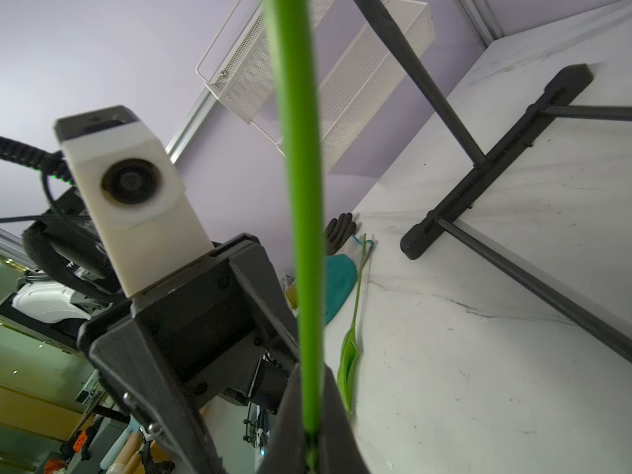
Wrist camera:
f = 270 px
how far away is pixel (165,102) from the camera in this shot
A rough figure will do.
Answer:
The camera is 53 centimeters from pixel (165,102).
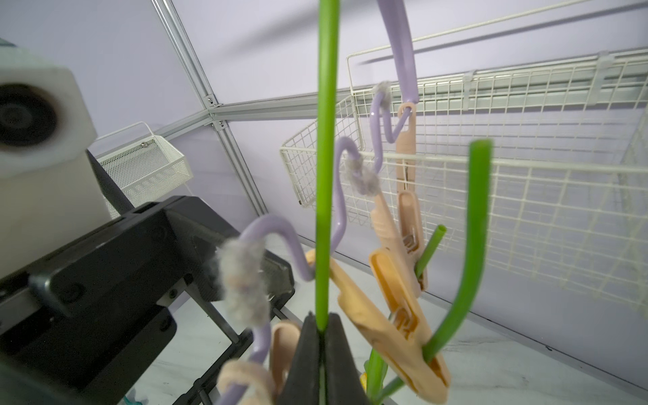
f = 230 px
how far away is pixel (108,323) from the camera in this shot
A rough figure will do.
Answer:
The camera is 11 centimeters from pixel (108,323).
